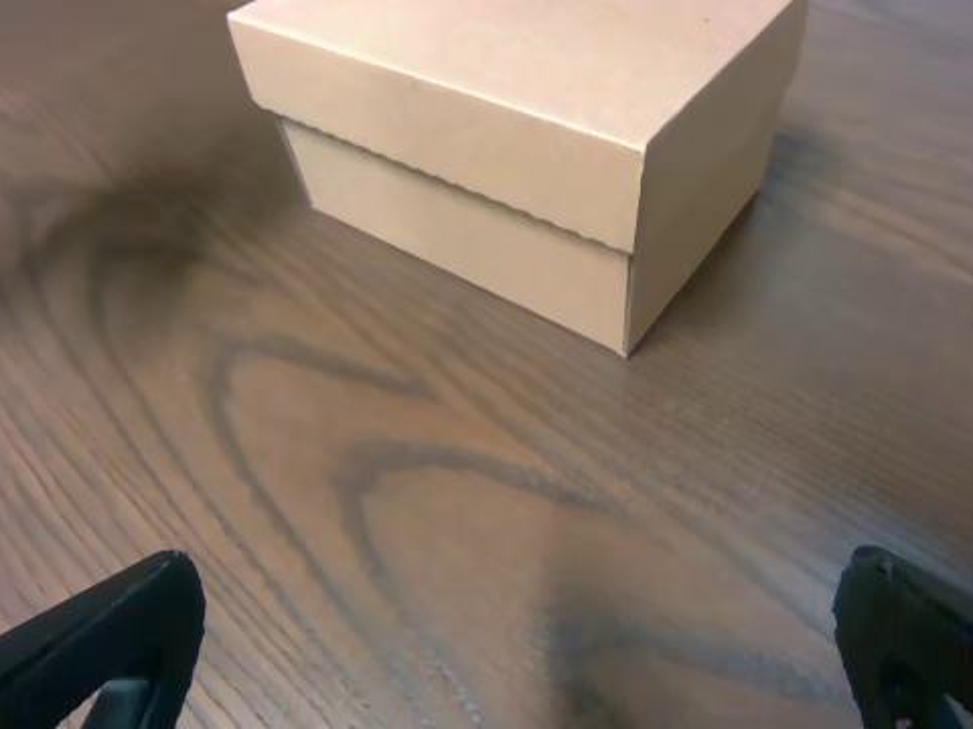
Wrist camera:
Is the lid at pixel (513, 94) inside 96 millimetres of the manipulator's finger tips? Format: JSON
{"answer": false}
